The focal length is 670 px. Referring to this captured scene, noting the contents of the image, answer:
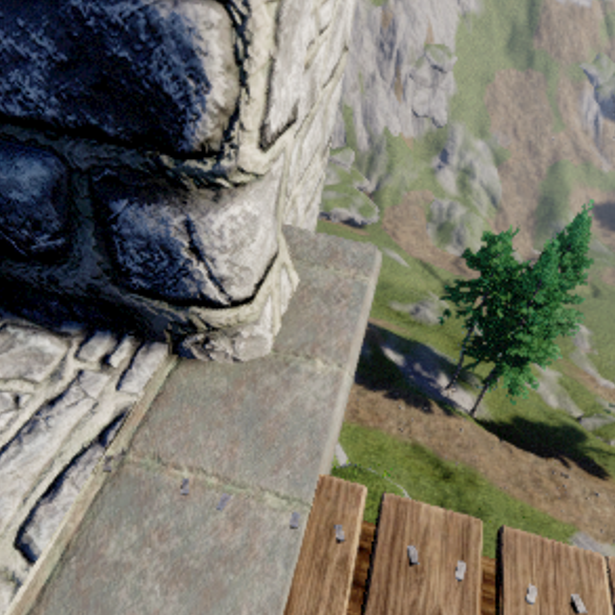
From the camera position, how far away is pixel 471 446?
138ft

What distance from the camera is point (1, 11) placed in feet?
4.88

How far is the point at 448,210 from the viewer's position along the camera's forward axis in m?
78.9

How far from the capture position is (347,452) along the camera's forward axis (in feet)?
123

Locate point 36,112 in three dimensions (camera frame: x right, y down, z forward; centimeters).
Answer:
(-66, -47, 161)

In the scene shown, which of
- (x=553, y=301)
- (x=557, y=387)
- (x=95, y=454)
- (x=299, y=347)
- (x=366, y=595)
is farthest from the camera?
(x=557, y=387)

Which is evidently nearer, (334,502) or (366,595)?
(366,595)

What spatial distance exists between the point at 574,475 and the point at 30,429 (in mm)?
46262

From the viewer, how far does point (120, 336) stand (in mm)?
1974

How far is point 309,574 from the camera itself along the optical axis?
1501 mm

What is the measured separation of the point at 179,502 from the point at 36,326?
752 millimetres

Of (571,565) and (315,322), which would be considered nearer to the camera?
(571,565)

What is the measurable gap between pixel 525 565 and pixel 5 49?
5.65 feet

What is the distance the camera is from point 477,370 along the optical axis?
5284cm

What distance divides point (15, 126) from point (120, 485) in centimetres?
93

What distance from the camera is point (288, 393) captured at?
76.2 inches

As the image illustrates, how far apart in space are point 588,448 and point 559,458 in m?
2.91

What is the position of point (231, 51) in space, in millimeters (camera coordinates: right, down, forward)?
(-168, -550, 1458)

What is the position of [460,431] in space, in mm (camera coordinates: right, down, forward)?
(9495, 7869, 42753)

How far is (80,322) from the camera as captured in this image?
200cm

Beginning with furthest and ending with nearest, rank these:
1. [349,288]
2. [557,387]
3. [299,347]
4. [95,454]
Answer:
[557,387]
[349,288]
[299,347]
[95,454]

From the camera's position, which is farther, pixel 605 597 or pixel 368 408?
pixel 368 408

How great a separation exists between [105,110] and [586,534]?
4335cm
